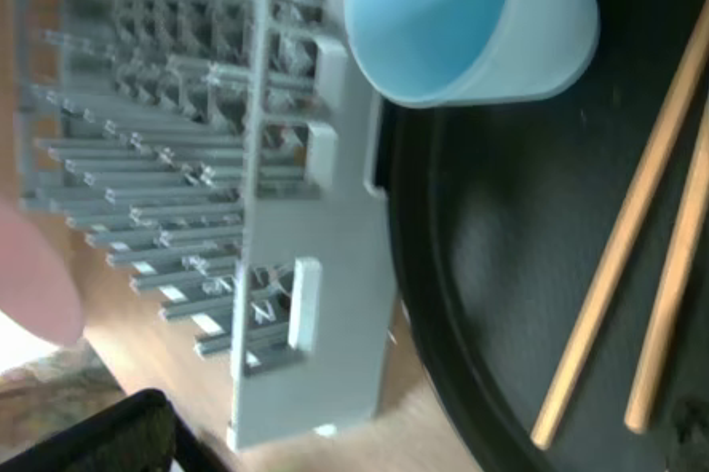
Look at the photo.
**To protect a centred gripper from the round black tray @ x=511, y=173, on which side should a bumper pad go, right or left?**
right

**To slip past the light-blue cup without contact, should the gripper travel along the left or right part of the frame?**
left

